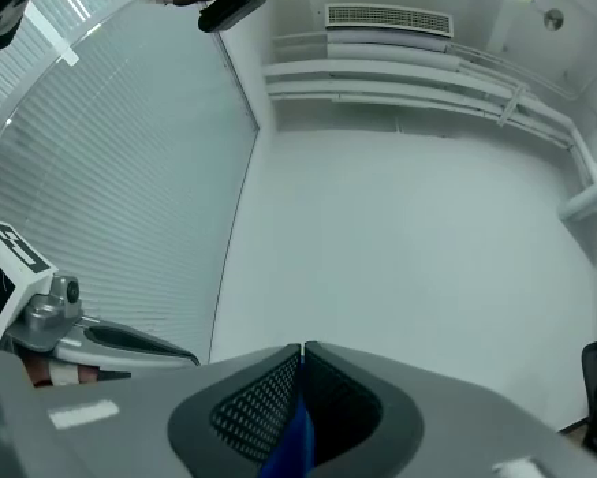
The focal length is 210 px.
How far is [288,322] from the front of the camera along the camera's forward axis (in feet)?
3.859

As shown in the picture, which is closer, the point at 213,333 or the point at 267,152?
the point at 213,333

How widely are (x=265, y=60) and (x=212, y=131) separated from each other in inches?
39.97

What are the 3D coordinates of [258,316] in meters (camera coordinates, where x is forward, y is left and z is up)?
(1.139, 0.231, -0.446)

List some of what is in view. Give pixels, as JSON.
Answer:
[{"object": "blue cloth", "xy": [282, 475]}]

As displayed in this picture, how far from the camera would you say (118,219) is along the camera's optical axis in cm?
52.6

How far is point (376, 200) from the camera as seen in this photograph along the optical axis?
55.54 inches

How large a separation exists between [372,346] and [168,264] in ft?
3.744

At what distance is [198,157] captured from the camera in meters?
0.889

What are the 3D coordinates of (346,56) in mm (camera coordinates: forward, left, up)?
(1223, -345, 1357)

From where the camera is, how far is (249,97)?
4.050ft

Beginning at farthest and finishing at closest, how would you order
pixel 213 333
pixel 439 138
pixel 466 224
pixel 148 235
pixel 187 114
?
pixel 439 138 → pixel 466 224 → pixel 213 333 → pixel 187 114 → pixel 148 235

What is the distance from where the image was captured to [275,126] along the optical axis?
1752mm

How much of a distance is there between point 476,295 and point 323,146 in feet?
5.284

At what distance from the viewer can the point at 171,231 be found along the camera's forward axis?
0.761 metres

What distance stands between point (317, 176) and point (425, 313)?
1.217 meters

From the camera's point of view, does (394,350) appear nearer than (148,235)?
No

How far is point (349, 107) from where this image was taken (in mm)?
1803
